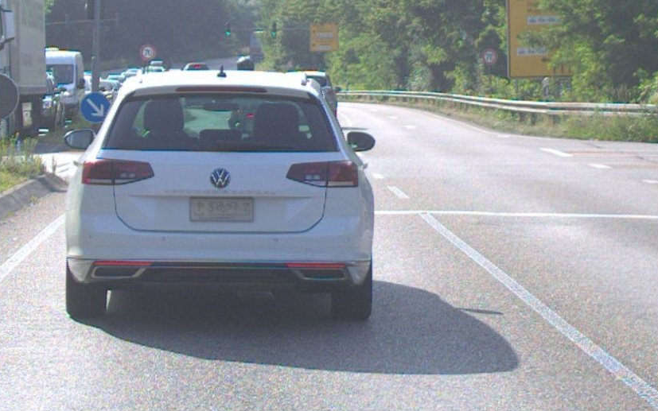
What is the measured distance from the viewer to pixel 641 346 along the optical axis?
15129mm

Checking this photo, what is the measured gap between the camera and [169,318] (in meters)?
14.3

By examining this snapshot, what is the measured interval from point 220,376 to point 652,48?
211 feet

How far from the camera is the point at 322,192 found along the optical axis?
1441 cm

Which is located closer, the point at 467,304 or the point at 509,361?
the point at 509,361

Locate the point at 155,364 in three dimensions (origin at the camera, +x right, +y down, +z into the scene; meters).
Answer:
(-0.88, 0.80, 13.85)

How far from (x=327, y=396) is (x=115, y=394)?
38.2 inches

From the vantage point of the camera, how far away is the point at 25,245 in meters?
22.3

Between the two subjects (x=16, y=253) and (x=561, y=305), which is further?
(x=16, y=253)

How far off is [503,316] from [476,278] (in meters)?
2.61

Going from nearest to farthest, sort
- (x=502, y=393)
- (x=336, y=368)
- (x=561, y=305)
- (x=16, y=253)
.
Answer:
1. (x=502, y=393)
2. (x=336, y=368)
3. (x=561, y=305)
4. (x=16, y=253)

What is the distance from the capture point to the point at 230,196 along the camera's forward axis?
14.4 m

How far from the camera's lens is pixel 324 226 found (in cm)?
1444

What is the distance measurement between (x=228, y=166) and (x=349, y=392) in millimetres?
2071

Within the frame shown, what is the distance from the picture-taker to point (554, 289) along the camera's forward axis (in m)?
18.6

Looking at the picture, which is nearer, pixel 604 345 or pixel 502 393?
pixel 502 393

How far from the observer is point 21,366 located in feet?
45.2

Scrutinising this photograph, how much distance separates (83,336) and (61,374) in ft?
5.71

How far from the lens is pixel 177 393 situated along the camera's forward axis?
12.7 metres

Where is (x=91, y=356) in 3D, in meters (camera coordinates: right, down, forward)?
(-1.23, 0.78, 14.20)

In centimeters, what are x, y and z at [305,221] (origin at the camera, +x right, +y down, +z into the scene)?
(-12, 8, 1444)

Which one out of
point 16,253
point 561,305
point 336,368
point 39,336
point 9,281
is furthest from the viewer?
point 16,253

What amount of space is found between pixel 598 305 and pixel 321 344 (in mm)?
2948
